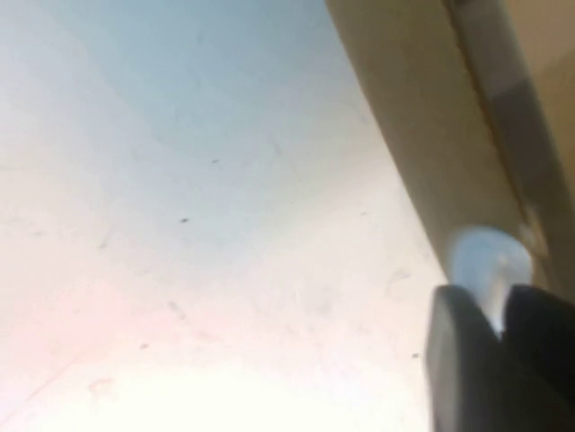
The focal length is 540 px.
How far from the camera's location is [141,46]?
280mm

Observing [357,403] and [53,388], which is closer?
[53,388]

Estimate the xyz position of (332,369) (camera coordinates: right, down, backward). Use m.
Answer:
(0.033, 0.093, -0.343)

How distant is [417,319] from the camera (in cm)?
38.6

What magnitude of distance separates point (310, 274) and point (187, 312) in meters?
0.084

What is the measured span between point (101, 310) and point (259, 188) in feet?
0.361

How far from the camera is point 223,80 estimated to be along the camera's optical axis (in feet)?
1.004

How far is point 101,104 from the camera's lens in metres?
0.268

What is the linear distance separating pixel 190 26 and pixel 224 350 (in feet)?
0.584

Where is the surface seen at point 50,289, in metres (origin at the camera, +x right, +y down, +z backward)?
(-0.106, 0.031, -0.253)

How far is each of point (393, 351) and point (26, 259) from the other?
9.45 inches

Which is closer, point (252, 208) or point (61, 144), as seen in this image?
point (61, 144)

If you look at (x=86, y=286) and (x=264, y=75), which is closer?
(x=86, y=286)

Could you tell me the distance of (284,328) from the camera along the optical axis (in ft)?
1.061

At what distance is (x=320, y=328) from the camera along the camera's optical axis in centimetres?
33.8

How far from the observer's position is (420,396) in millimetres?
385

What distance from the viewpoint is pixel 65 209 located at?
25.7cm

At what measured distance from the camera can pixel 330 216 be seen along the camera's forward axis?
346mm

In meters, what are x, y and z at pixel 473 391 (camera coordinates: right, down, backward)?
(0.026, 0.023, -0.075)

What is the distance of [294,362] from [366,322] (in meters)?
0.061
